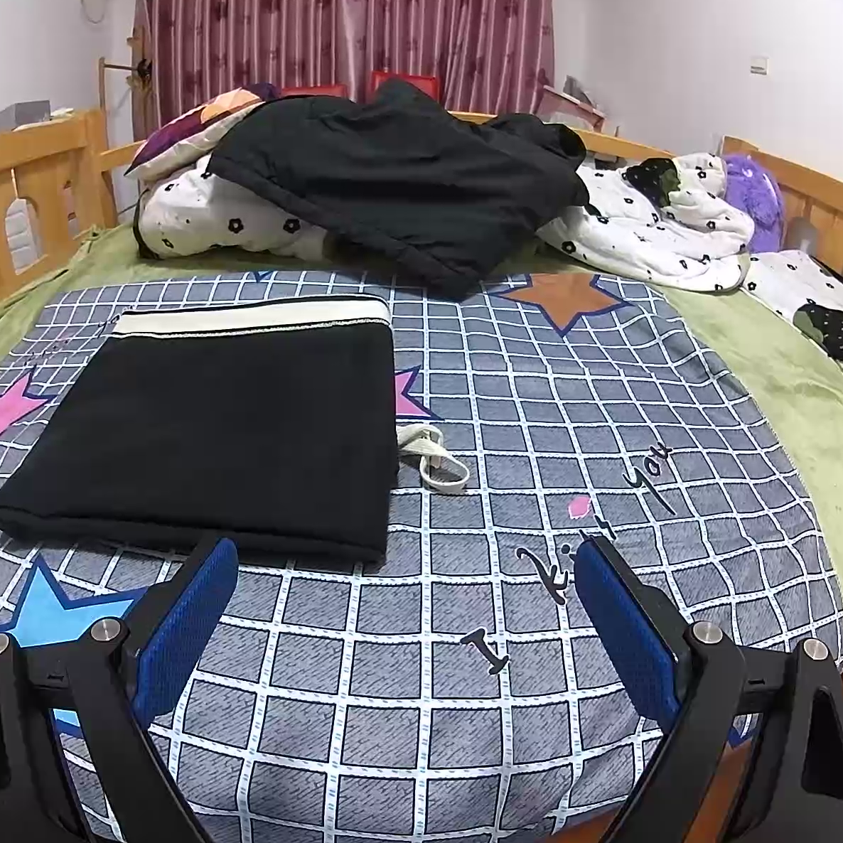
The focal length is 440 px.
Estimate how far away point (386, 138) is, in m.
0.548
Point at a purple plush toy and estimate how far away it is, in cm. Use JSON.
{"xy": [743, 195], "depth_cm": 86.6}
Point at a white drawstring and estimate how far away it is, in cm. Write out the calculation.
Position in the image: (419, 438)
Opposite edges: (405, 425), (462, 492)
Apparent size = √((462 − 405)² + (492 − 425)²) = 88 px
True size ≈ 6.4 cm
Distance from the camera = focal length × true size / apparent size = 440 × 6.4 / 88 = 32.0 cm
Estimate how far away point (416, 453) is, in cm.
31.9
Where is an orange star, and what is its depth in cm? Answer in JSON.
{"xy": [566, 298], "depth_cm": 56.0}
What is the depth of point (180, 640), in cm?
7.2
